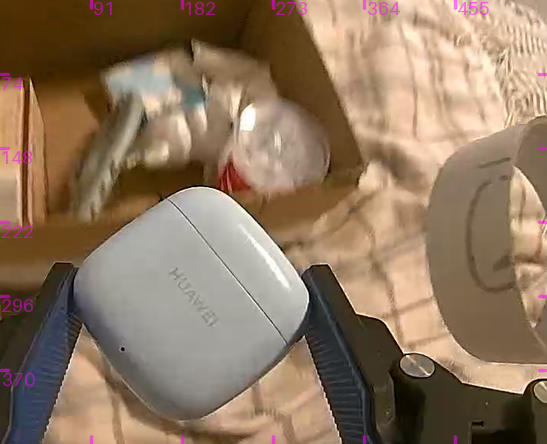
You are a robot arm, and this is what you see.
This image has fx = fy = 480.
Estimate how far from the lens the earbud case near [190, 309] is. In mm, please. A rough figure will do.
100 millimetres
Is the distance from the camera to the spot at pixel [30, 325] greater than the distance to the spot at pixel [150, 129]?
No
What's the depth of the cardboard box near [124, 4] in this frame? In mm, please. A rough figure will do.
306 millimetres
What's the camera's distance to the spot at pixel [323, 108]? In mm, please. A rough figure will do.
288 millimetres
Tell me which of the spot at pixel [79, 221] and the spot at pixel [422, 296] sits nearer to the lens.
The spot at pixel [79, 221]
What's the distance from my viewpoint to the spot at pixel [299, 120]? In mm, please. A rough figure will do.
287 millimetres
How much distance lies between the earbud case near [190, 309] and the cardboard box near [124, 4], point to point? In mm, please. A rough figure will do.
286 millimetres
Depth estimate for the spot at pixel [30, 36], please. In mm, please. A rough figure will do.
294 millimetres
